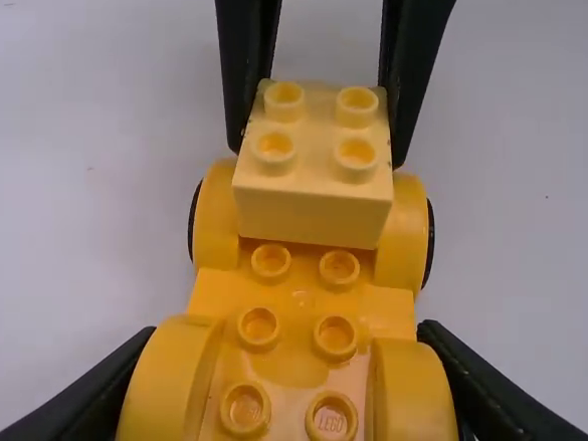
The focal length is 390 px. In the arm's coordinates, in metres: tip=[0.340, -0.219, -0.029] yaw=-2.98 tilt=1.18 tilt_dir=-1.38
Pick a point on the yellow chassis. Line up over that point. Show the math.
Yellow chassis: pixel (298, 305)
Going straight down, the gripper lands at: (288, 346)
Gap right in the picture ≈ 0.003 m
Gap up in the picture ≈ 0.006 m
Picture right, in the arm's axes = (cos(yaw), sin(yaw)) = (cos(-2.98), sin(-2.98)) = (-0.987, -0.161)
Picture up, in the arm's axes = (-sin(yaw), cos(yaw)) = (0.161, -0.987)
Move = gap right × picture right + gap up × picture up = 0.003 × (-0.987, -0.161) + 0.006 × (0.161, -0.987) = (-0.002, -0.006) m
New position = tip + move = (0.340, -0.219) + (-0.002, -0.006) = (0.338, -0.225) m
Length of the move = √((-0.002)² + (-0.006)²) = 0.006 m
Lined up to begin with (within 0.02 m)? 0.006 < 0.02, so yes
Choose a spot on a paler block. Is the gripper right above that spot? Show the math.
Paler block: pixel (313, 213)
Going straight down, the gripper lands at: (288, 346)
Gap right in the picture ≈ 0.007 m
Gap up in the picture ≈ 0.017 m
Picture right, in the arm's axes = (cos(yaw), sin(yaw)) = (cos(-2.98), sin(-2.98)) = (-0.987, -0.161)
Picture up, in the arm's axes = (-sin(yaw), cos(yaw)) = (0.161, -0.987)
Move = gap right × picture right + gap up × picture up = 0.007 × (-0.987, -0.161) + 0.017 × (0.161, -0.987) = (-0.004, -0.018) m
New position = tip + move = (0.340, -0.219) + (-0.004, -0.018) = (0.336, -0.237) m
Length of the move = √((-0.004)² + (-0.018)²) = 0.018 m
Lined up (within 0.02 m)? 0.018 < 0.02, so yes
